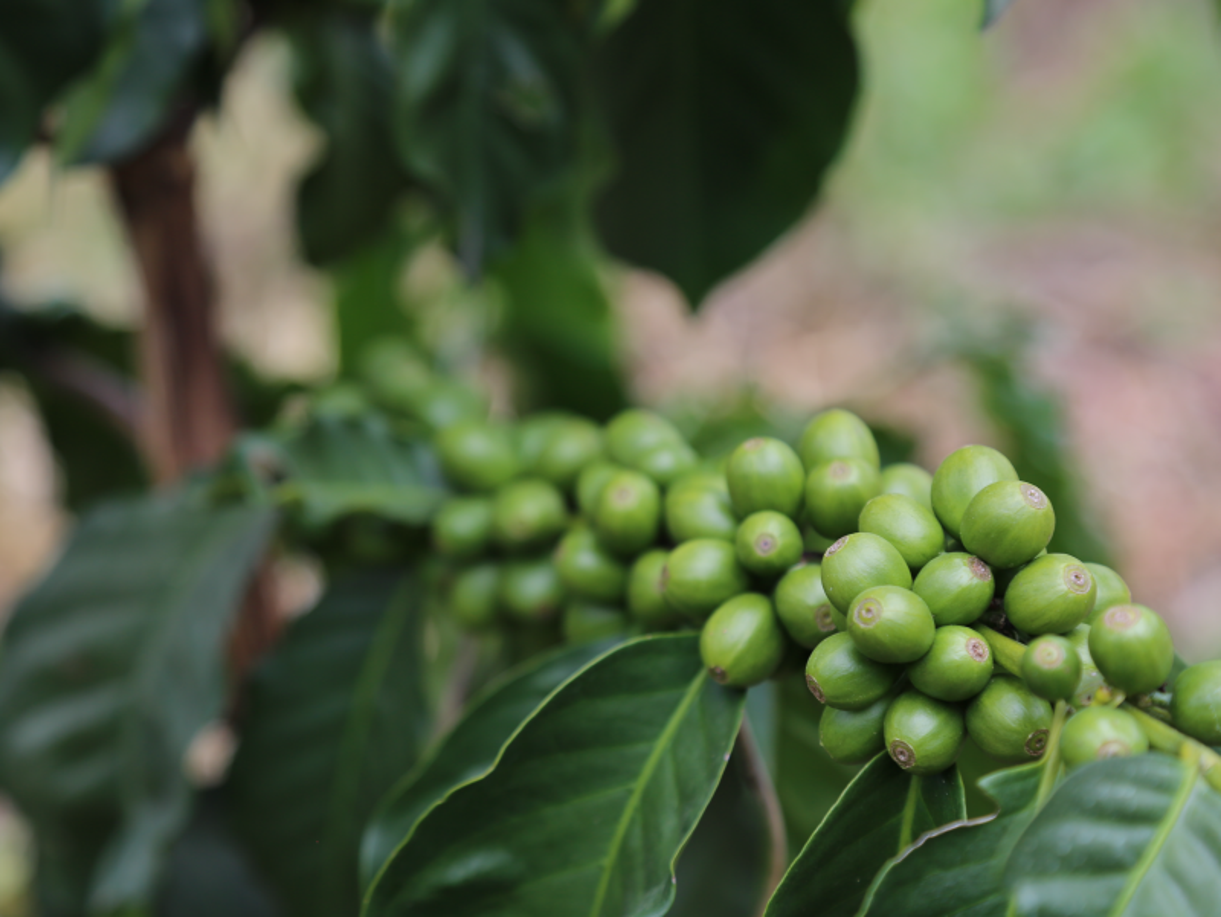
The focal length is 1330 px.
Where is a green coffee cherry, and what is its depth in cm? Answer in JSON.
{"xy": [1050, 595], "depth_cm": 19.6}
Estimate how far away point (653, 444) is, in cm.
27.4
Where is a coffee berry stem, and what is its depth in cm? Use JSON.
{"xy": [1052, 754], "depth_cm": 18.7}
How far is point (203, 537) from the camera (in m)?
0.318
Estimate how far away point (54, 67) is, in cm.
29.2
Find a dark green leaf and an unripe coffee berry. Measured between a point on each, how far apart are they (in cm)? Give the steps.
Dark green leaf: at (467, 749), depth: about 25.2 cm
Unripe coffee berry: at (847, 675), depth: about 20.3 cm
Gap in the image plane: about 6.7 cm
Depth gap = 25.2 - 20.3 = 4.9 cm
Distance = sqrt(gap in the image plane^2 + depth gap^2) = sqrt(6.7^2 + 4.9^2) = 8.3 cm
